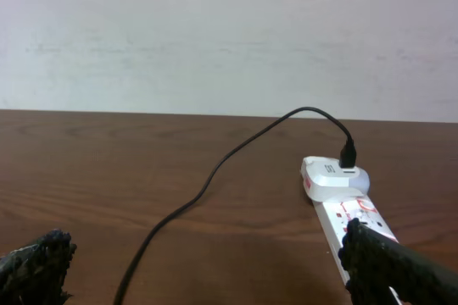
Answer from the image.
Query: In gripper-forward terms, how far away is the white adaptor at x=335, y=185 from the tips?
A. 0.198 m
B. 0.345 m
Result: A
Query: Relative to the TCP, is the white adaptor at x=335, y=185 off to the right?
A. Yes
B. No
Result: A
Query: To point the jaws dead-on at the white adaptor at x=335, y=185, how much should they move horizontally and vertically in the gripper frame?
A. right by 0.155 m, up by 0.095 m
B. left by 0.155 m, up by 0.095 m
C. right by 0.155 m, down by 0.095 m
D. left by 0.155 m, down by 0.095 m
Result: C
